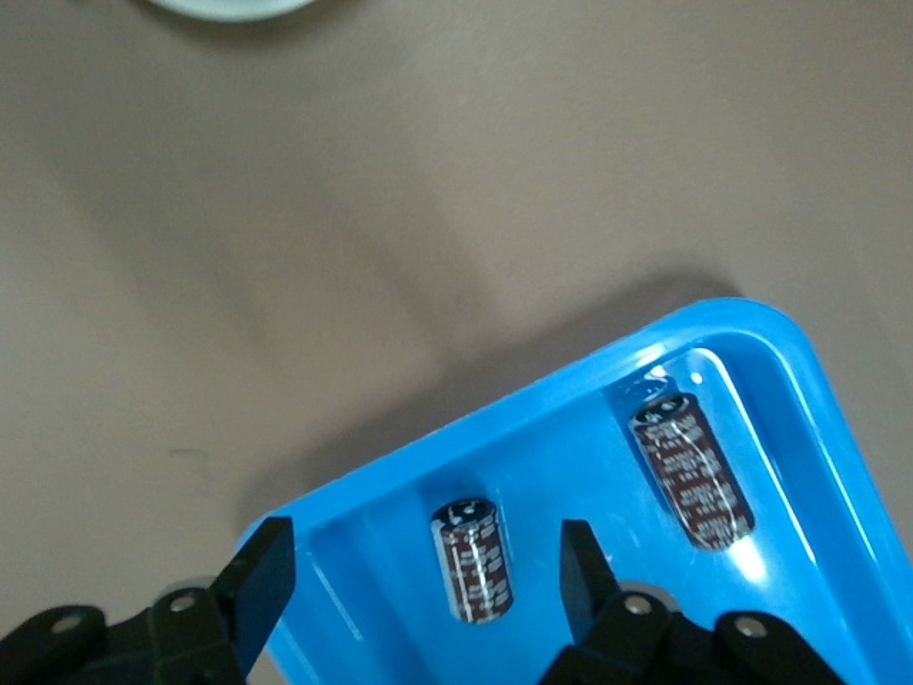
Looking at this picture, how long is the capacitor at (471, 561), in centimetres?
5.3
